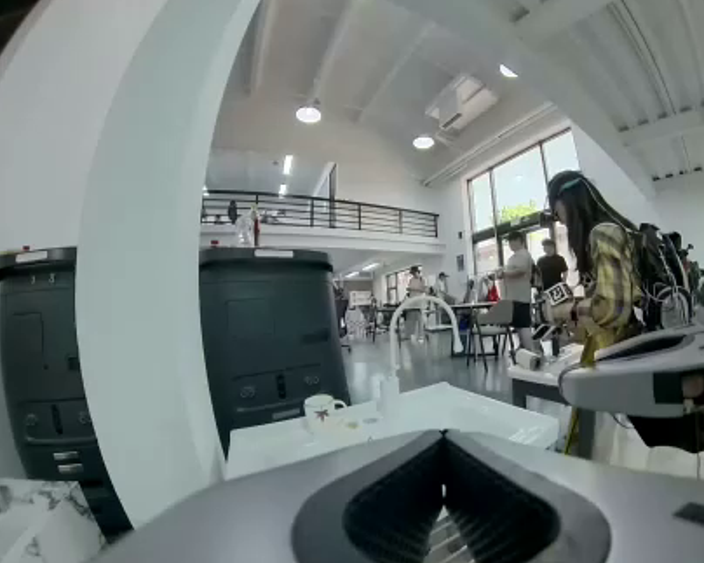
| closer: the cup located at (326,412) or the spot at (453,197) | The cup located at (326,412) |
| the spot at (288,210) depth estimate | 6.10 metres |
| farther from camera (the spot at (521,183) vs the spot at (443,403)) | The spot at (521,183) |
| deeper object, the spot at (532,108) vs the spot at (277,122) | The spot at (277,122) |
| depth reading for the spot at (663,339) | 0.09 metres |
